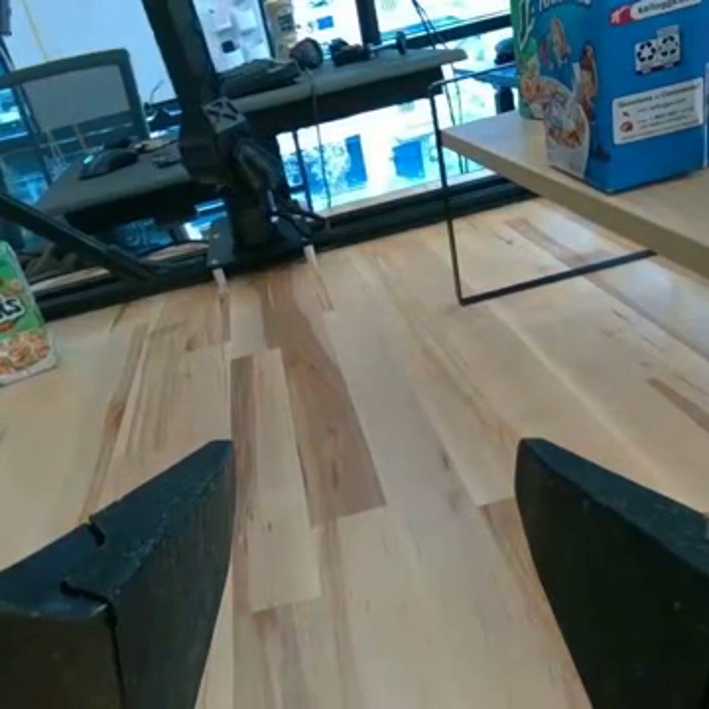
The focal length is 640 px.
[request] How far off is the box at <623, 50> from the hand's fingertips?
[reply] Straight-line range from the fingertips to the box at <623, 50>: 0.220 m.
